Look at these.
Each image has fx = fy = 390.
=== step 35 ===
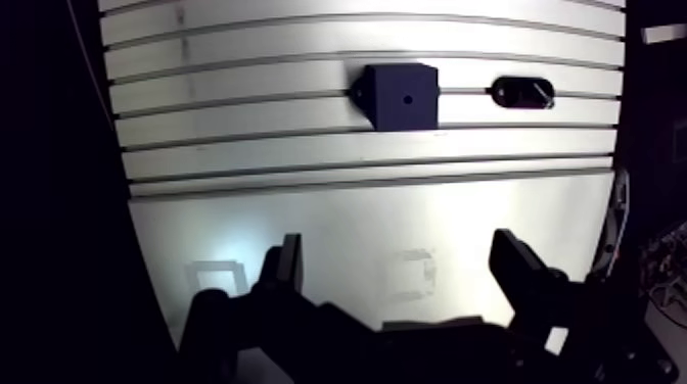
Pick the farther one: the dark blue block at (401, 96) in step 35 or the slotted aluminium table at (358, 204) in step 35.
The slotted aluminium table.
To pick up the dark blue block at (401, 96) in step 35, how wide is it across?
7.9 cm.
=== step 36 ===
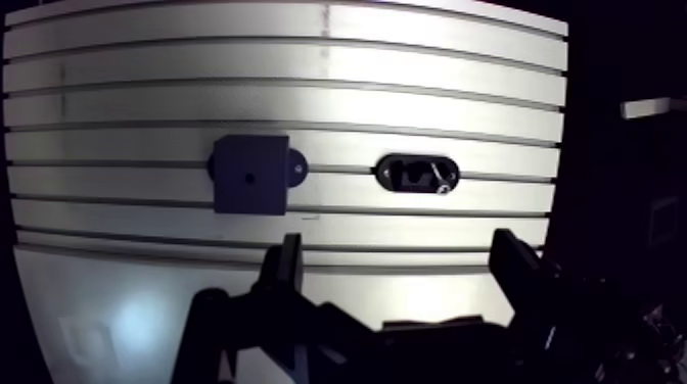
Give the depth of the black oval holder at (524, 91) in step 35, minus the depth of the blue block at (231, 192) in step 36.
8.6 cm.
